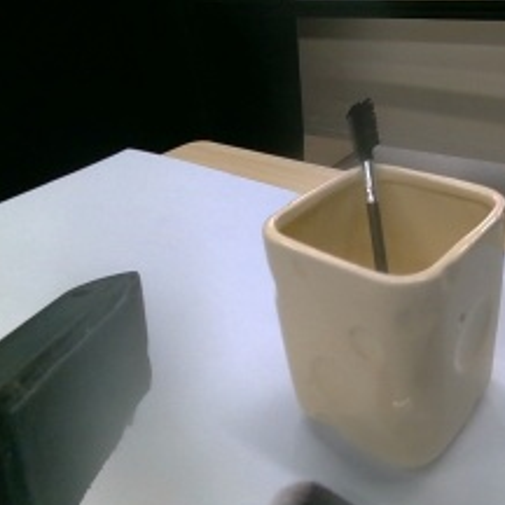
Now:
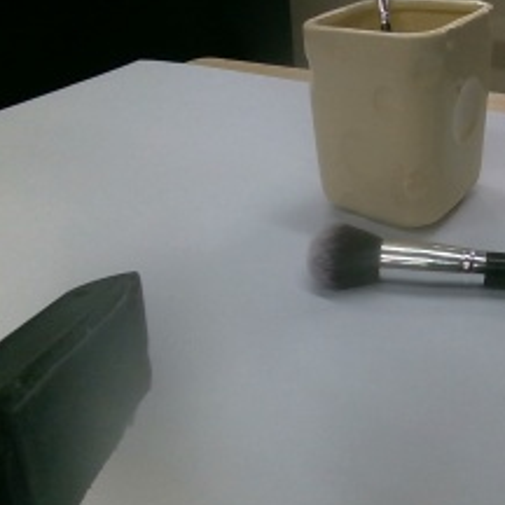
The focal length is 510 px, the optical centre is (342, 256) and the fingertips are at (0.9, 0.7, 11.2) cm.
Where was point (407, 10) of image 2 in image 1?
[400, 183]
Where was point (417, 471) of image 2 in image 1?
out of view
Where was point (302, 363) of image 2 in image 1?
out of view
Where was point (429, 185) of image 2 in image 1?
[422, 432]
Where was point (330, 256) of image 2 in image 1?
out of view
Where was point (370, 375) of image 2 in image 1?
out of view
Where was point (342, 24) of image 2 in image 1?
[313, 224]
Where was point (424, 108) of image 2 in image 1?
[414, 356]
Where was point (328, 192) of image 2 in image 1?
[302, 402]
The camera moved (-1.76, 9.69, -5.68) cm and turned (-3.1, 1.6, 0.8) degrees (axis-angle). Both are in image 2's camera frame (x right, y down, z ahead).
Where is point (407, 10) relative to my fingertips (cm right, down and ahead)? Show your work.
In image 1: (400, 183)
Lens distortion: small
Without the rotation = (400, 183) rotated by (3.1, -1.6, -0.8) degrees = (385, 154)
Parallax in y = 154 - 10 = 144 px
Pixels from centre = 154 - 256 = -102 px
Depth = (focal length * move down - pixels from centre * move ahead) / parallax = (510 * 9.69 - (-102) * (-5.68)) / 144 = (4941.9 - 579.36) / 144 = 4362.54 / 144 = 30.3 cm
Right of the camera = (x - centre x) * depth / focal length = (407 - 342) * 30.3 / 510 = 3.9 cm
Down from the camera = (y - centre y) * depth / focal length = (10 - 256) * 30.3 / 510 = -14.6 cm
From the fingertips = (right, down, depth) - fingertips = (3.9, -14.6, 30.3) - (0.9, 0.7, 11.2) = (3.0, -15.3, 19.1) cm
Would closing now pinch that exact spot? no
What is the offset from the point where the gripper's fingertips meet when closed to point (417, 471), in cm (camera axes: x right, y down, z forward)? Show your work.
In image 1: out of view, so can't triangulate
Depth by eye ≈ 17.4 cm
Right of the camera = (x - centre x) * depth / focal length = (417 - 342) * 17.4 / 510 = 2.6 cm
Down from the camera = (y - centre y) * depth / focal length = (471 - 256) * 17.4 / 510 = 7.3 cm
From the fingertips = (right, down, depth) - fingertips = (2.6, 7.3, 17.4) - (0.9, 0.7, 11.2) = (1.7, 6.6, 6.2) cm
Would closing now pinch that exact spot? no
